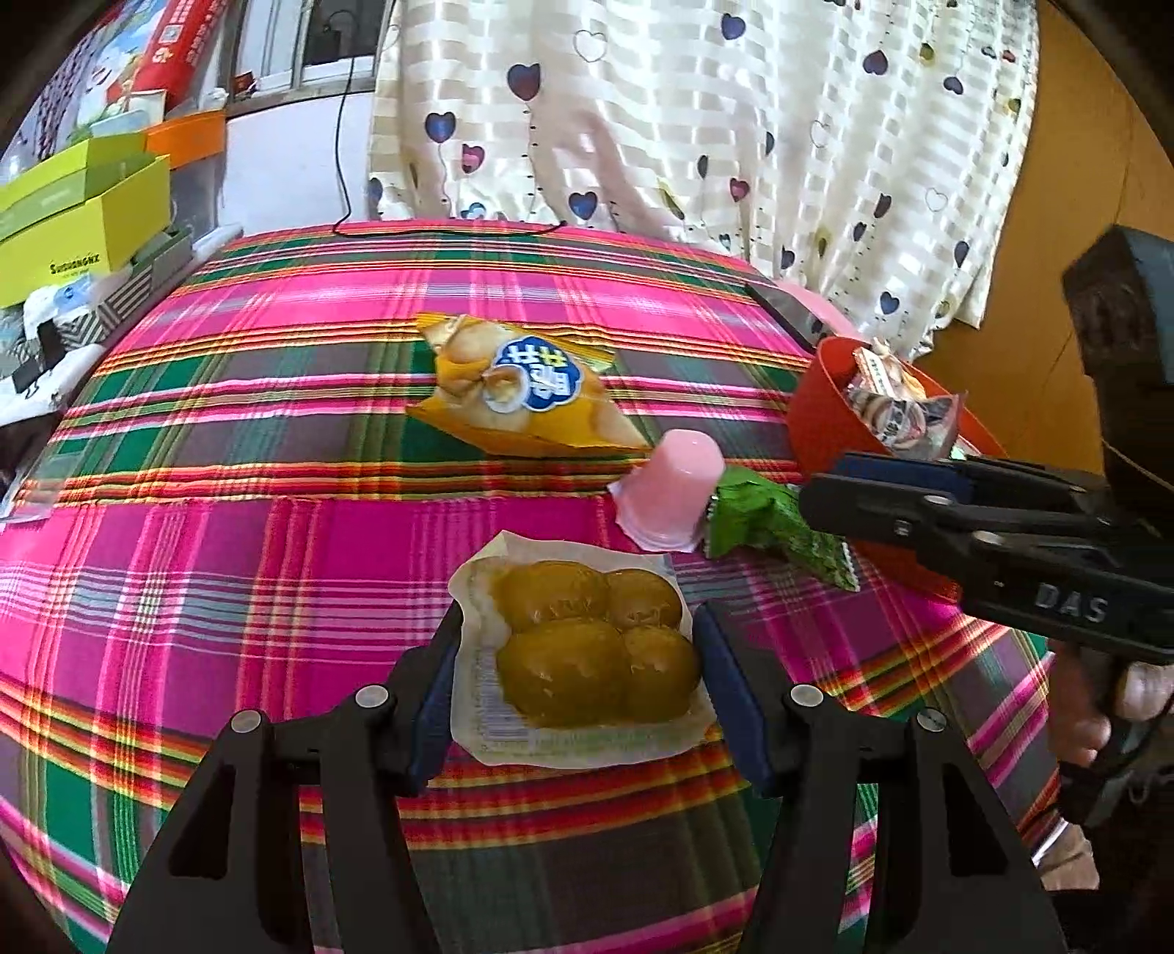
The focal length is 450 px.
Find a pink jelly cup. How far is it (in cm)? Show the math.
Position in the image: (662, 501)
Endpoints: (630, 538), (720, 453)
Size in the image = √((720 - 630)² + (538 - 453)²) = 124 px
Physical size ≈ 5.2 cm
Depth = focal length × physical size / size in the image = 450 × 5.2 / 124 = 18.9 cm
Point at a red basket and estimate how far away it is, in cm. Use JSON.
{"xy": [825, 428], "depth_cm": 22.5}
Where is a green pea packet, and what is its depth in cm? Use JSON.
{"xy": [752, 511], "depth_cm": 17.5}
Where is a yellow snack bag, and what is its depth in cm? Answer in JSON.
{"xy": [515, 392], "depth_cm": 17.8}
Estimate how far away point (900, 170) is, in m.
0.548
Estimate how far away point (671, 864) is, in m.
0.103
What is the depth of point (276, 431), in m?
0.191
